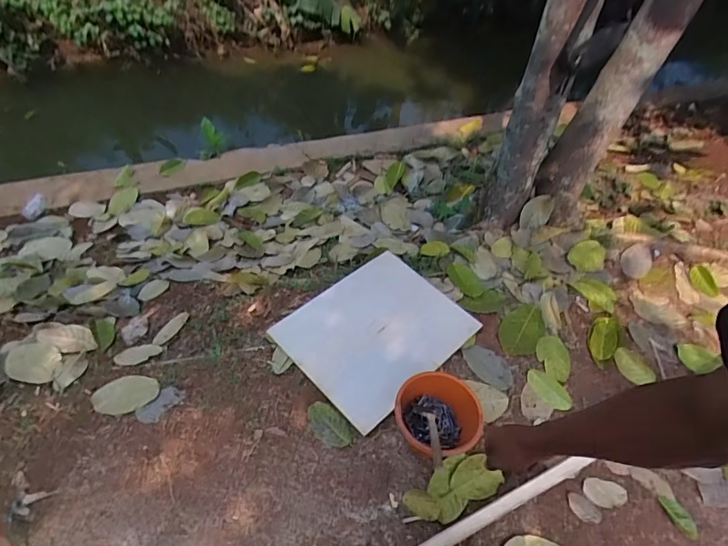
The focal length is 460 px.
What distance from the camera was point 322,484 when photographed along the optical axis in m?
1.309

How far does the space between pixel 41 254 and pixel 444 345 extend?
201.1 centimetres

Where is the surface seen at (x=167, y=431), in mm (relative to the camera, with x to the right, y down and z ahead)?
(-581, 469, 1364)

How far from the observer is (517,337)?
5.555 feet

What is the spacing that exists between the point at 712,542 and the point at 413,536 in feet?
2.814

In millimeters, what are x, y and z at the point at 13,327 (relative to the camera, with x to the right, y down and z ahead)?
(-1326, 205, 1744)

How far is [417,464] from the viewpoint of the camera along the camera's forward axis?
53.98 inches

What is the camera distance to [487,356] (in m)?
1.625

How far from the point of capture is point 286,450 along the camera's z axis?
53.38 inches

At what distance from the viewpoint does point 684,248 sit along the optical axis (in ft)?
6.868

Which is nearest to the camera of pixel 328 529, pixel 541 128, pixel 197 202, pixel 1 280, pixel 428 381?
pixel 328 529

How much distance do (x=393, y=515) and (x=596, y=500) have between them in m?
0.601

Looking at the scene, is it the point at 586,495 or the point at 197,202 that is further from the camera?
the point at 197,202

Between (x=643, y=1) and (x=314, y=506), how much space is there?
1.824 meters

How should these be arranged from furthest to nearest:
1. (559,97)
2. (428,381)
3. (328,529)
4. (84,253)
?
(84,253) → (559,97) → (428,381) → (328,529)

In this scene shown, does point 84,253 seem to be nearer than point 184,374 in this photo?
No

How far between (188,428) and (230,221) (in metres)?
1.374

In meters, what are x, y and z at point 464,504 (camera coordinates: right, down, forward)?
(0.283, 0.647, 1.290)

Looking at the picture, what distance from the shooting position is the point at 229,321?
171.7cm

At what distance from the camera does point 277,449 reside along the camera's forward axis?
1.354 metres

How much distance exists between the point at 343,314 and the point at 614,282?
118.3cm

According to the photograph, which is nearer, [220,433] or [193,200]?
[220,433]

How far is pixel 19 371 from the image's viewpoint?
1.508 metres
